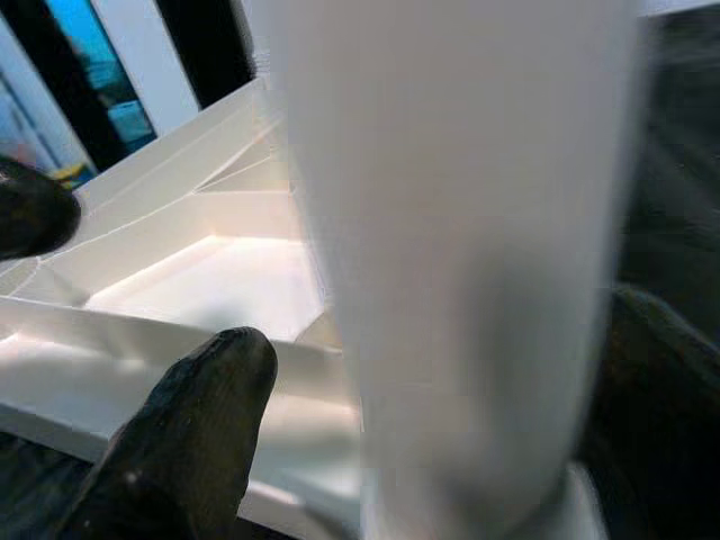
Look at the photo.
(1) depth of point (521,458)
Answer in centimeters. Digits only.
Solution: 6.5
(2) Depth of point (665,423) from the viewer (centimeters)? Digits only.
Solution: 6.2
(3) I'd like to know the distance between point (224,380) and point (433,480). Answer in centimeters. Digits only.
Solution: 3.7
(4) how far between point (258,386) and point (521,458)
Answer in centimeters. Digits only.
Solution: 4.7
(5) What depth would a depth sensor at the camera report for point (433,480) (centimeters)? Digits only.
Solution: 6.9
(6) Guess how far point (458,462) is from the lens. Answer in centimeters. Digits only.
Solution: 6.5
(7) Can you tell how far point (258,386) is from the camera (centimeters)? Digits only.
Solution: 8.5
